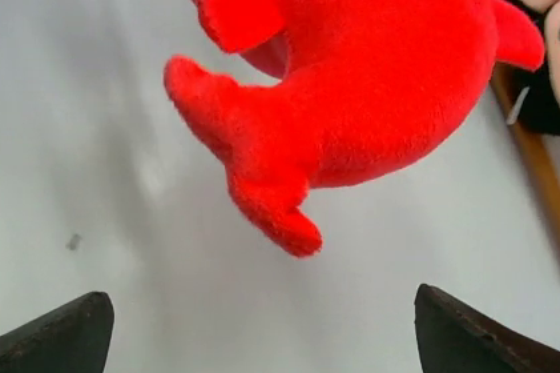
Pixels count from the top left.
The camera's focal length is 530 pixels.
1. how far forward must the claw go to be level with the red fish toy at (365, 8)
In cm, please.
6.5
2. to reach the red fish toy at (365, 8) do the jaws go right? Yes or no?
Yes
